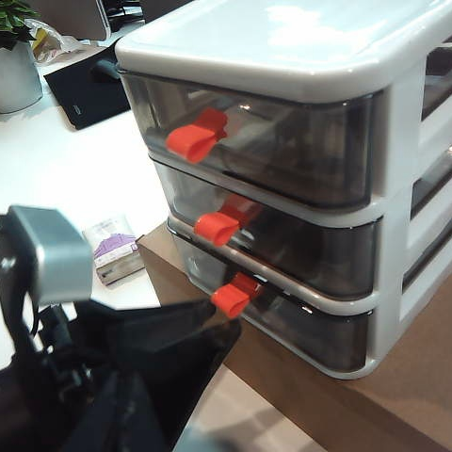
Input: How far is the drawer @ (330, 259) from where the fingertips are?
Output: 111 millimeters.
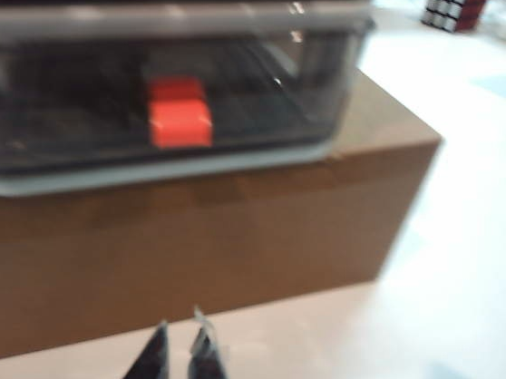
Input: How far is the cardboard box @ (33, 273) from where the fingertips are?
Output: 92 millimeters.
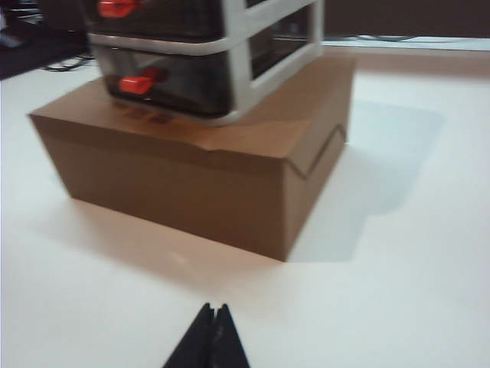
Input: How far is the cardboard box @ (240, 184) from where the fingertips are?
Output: 140 millimeters.
